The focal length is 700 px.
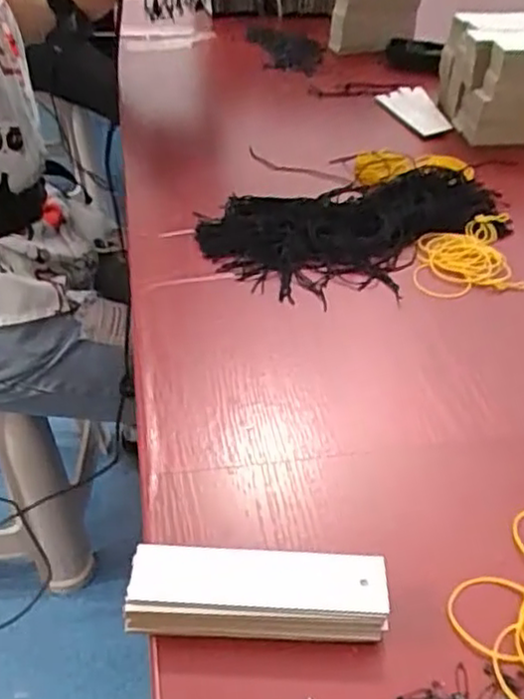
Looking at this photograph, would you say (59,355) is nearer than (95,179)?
Yes

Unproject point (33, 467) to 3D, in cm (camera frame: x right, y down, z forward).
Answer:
(-38.1, 19.7, 116.2)

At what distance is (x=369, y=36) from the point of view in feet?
3.345

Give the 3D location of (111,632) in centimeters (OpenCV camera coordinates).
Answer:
(-25.0, 47.1, 115.1)

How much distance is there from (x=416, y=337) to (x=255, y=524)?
0.216 meters

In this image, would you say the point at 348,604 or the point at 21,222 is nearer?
the point at 348,604

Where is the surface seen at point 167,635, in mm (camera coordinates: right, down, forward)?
(-47, 144, 348)

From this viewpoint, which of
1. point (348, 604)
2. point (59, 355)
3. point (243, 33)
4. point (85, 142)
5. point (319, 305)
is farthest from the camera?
point (85, 142)

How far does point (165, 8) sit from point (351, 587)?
910 millimetres

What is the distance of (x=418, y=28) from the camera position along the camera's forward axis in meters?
1.003

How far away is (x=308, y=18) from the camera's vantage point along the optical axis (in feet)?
3.705

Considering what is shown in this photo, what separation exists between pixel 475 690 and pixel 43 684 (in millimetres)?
947

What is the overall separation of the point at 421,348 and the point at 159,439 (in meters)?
0.211

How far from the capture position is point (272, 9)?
1.227m

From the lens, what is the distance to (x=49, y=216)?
0.927 meters

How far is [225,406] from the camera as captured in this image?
47.3cm

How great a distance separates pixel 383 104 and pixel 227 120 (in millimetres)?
291

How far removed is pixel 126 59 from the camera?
1199mm

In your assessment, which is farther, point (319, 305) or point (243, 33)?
point (243, 33)

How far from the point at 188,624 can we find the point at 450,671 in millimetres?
131

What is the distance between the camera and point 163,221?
65.3 centimetres

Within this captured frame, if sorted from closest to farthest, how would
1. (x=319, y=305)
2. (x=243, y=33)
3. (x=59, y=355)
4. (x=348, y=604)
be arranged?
(x=348, y=604) → (x=319, y=305) → (x=59, y=355) → (x=243, y=33)

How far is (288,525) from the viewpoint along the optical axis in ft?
1.319
